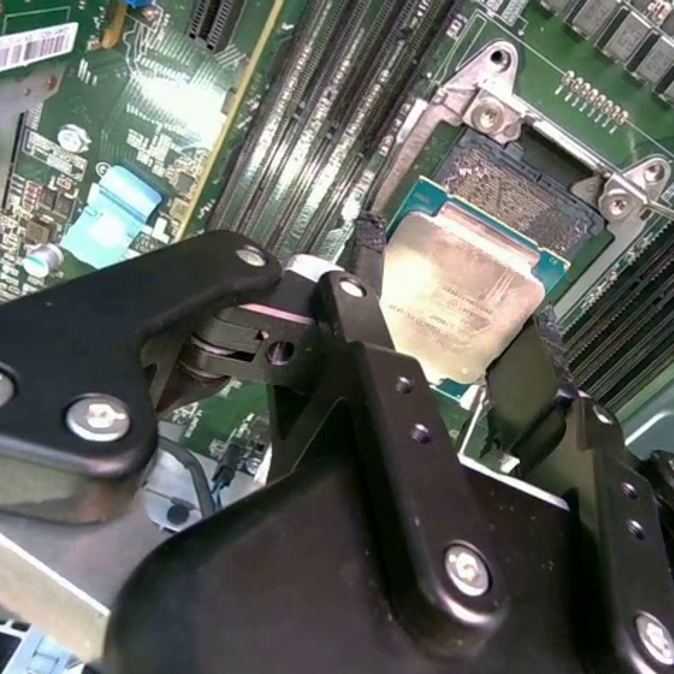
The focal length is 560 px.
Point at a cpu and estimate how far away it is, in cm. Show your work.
Location: (462, 290)
Endpoints: (384, 250), (517, 332)
Apparent span = sqrt((517 - 384)^2 + (332 - 250)^2) = 156 px
Physical span: about 4.2 cm
Depth = focal length * physical span / apparent span = 560 * 4.2 / 156 = 15.1 cm
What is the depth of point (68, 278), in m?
0.19
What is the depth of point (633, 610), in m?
0.07
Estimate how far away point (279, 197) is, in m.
0.17
